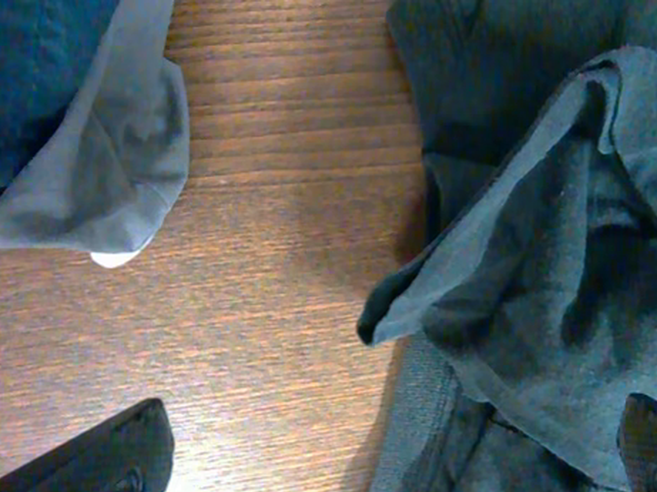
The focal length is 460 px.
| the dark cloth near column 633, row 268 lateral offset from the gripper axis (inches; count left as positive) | -3.3 |
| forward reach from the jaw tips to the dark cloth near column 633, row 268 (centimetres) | 7.3 |
